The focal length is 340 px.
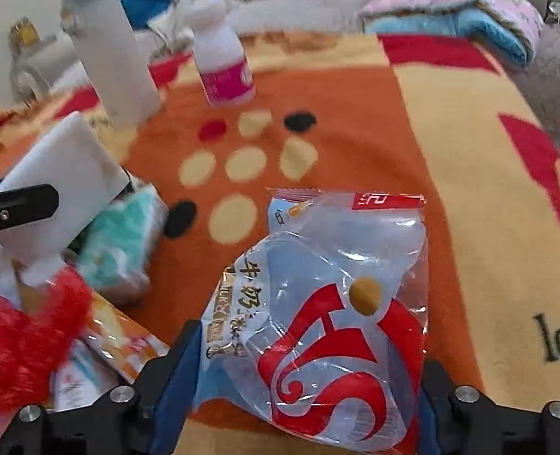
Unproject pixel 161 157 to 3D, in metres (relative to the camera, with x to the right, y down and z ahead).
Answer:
(-0.103, -0.062, 0.277)

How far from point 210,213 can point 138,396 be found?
153 millimetres

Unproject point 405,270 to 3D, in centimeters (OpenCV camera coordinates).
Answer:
(3.5, 1.2, 8.9)

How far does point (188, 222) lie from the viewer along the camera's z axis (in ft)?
0.71

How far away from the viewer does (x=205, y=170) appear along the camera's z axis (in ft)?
0.81

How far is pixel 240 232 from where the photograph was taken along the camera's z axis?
199 millimetres

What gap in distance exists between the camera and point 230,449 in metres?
0.12

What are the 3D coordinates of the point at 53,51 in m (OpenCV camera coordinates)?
(-1.164, -0.915, 1.261)

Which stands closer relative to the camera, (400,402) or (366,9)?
(400,402)

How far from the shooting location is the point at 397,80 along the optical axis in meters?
0.29

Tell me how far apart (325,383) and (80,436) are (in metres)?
0.07

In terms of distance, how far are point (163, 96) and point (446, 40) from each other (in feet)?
1.21

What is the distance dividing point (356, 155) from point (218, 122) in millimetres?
140

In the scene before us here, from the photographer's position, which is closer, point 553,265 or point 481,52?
point 553,265

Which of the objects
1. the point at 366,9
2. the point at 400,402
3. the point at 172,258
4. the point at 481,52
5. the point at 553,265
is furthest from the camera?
the point at 366,9

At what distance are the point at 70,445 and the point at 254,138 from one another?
240 millimetres

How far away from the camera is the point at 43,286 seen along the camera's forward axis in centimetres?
13.9

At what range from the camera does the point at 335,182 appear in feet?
0.67

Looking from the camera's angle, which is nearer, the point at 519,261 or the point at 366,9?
the point at 519,261

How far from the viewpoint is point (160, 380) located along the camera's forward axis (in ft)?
0.26

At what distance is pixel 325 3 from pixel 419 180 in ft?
3.46

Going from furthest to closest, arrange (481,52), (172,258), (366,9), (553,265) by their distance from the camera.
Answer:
1. (366,9)
2. (481,52)
3. (172,258)
4. (553,265)

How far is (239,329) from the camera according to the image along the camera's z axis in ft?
0.34
